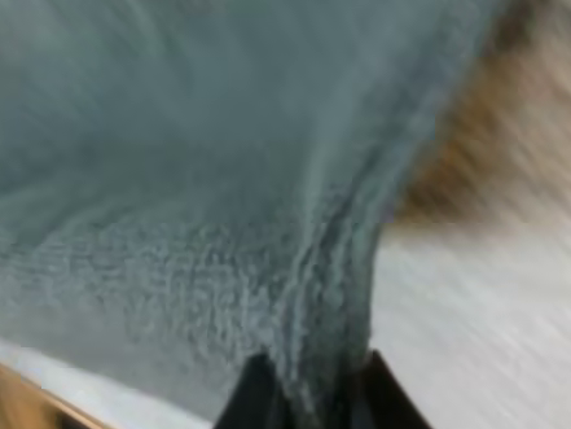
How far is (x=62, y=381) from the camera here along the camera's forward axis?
0.493m

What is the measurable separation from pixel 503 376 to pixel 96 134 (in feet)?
0.657

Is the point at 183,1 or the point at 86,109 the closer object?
the point at 183,1

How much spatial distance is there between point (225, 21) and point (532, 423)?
0.465ft

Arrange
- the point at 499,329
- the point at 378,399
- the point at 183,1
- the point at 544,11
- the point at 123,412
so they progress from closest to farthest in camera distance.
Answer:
1. the point at 378,399
2. the point at 544,11
3. the point at 499,329
4. the point at 183,1
5. the point at 123,412

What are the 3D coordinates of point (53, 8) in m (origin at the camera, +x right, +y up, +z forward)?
(-0.093, 0.083, 0.319)

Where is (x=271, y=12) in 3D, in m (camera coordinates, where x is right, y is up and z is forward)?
(-0.004, 0.056, 0.220)

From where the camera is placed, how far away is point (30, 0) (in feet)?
1.085

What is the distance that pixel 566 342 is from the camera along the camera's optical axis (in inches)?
7.17

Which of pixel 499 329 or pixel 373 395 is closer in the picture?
pixel 373 395

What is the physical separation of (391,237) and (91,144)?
0.169 m

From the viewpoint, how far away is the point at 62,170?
356 millimetres

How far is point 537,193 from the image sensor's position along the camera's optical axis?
0.566 ft

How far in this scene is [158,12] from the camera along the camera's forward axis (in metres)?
0.263

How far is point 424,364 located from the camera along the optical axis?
0.223 metres

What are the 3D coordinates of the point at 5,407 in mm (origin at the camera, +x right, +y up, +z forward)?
(-211, -146, 597)

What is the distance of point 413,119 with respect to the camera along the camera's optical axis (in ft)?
0.633

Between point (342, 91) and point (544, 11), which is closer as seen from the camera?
point (544, 11)

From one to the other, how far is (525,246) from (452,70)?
43mm

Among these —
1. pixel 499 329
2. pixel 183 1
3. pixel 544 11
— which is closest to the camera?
pixel 544 11

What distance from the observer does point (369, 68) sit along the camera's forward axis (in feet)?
0.657
